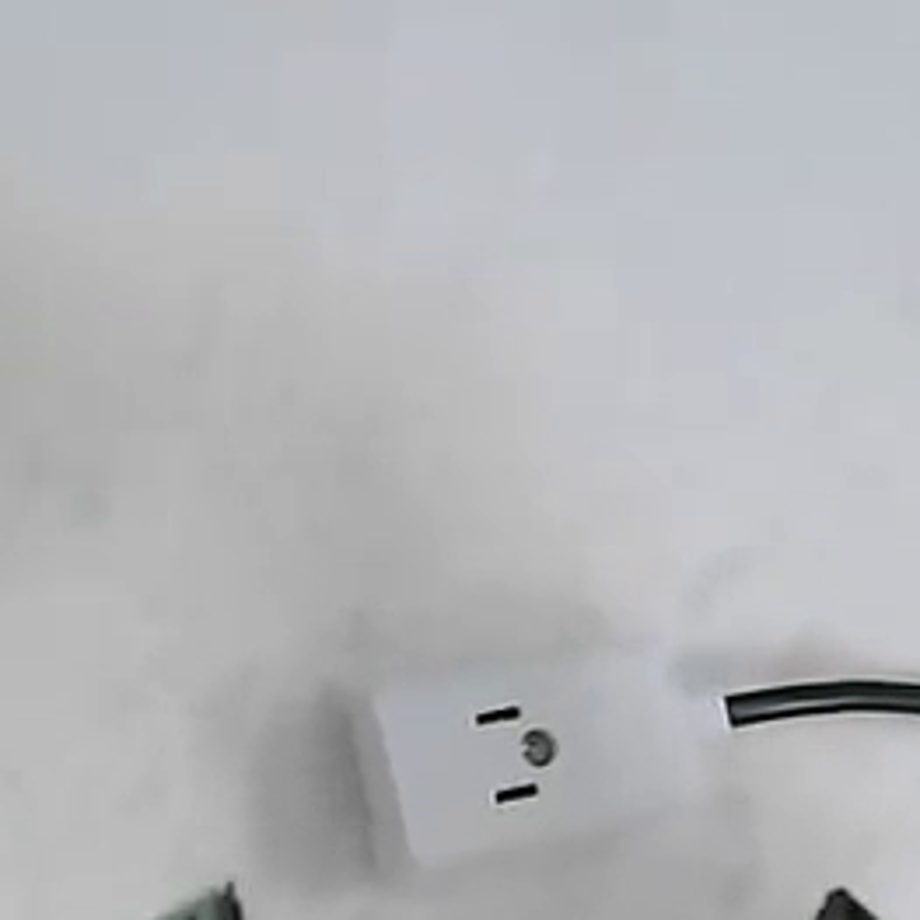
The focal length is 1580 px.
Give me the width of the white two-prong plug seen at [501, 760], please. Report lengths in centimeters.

Approx. 2.8 centimeters

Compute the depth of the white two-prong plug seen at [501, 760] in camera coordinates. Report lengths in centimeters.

Approx. 25.2 centimeters

